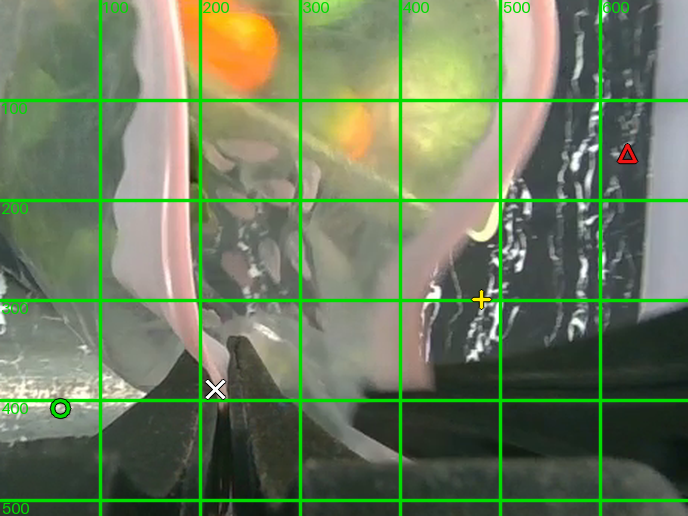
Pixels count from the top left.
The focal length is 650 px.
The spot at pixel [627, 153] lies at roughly 30.2 in from the camera.
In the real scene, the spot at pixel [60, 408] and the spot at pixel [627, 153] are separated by 25.7 in, point to point.
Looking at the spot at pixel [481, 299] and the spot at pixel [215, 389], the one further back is the spot at pixel [481, 299].
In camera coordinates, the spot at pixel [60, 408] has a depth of 14.5 in.
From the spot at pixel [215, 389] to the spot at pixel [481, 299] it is 20.7 in.
